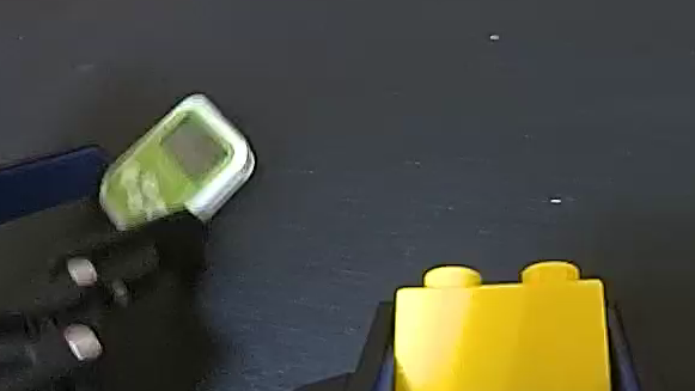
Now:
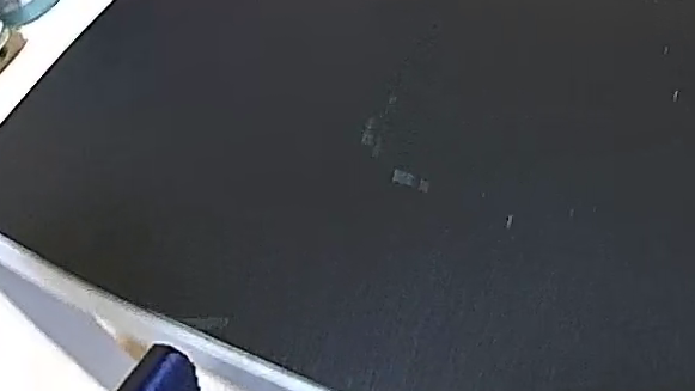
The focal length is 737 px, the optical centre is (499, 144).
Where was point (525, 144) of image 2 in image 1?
[270, 389]
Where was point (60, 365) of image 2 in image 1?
hidden
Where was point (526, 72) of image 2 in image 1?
[303, 229]
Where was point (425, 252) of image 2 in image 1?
out of view
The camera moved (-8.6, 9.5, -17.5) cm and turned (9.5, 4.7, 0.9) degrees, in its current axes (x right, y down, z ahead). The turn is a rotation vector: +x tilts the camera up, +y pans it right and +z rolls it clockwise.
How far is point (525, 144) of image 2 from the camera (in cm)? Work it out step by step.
Match in image 1: (270, 389)
Lens distortion: too large to triangulate
Depth by eye ≈ 33.7 cm
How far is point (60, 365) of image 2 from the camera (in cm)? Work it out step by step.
Match in image 1: hidden, so can't triangulate
Depth by eye ≈ 77.2 cm
